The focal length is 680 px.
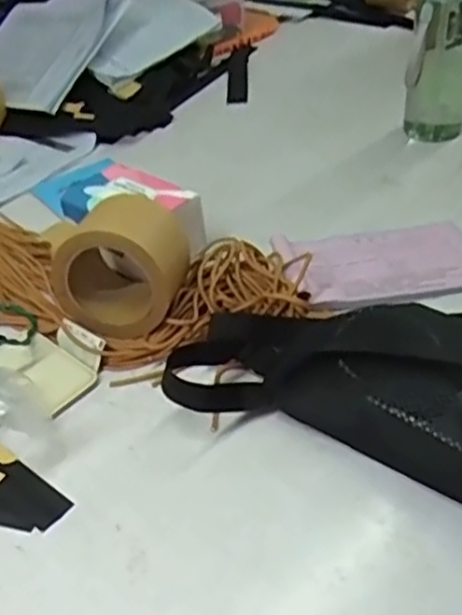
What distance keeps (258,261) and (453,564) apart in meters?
0.32

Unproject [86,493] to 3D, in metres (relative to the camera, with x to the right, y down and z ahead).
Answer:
(-0.107, 0.138, 0.489)

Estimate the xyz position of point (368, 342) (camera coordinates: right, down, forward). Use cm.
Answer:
(10.0, 2.7, 49.3)

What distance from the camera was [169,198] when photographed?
685 mm

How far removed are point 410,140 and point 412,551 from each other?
1.907ft

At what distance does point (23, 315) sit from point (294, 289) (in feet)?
0.84

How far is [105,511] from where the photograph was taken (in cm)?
47.7

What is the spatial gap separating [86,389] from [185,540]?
17.3 centimetres

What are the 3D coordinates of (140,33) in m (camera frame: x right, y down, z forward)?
(-0.135, -0.405, 1.049)

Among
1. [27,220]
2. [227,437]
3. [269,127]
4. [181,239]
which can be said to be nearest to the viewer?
[227,437]

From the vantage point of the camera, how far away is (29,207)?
2.743 feet

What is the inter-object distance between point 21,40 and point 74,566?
3.066 feet

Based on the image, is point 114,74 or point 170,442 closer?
point 170,442

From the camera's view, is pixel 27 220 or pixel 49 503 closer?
pixel 49 503

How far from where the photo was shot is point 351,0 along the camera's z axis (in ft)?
4.16

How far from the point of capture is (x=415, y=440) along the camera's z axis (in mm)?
460

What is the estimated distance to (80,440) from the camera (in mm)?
529

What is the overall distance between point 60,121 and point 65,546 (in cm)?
66.1

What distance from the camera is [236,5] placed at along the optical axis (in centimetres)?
115.7

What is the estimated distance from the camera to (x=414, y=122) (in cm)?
87.7

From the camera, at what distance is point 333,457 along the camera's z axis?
502 mm

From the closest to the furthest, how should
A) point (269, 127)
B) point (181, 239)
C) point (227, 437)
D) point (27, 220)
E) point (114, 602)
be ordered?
point (114, 602) → point (227, 437) → point (181, 239) → point (27, 220) → point (269, 127)

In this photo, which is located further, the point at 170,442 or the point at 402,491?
the point at 170,442
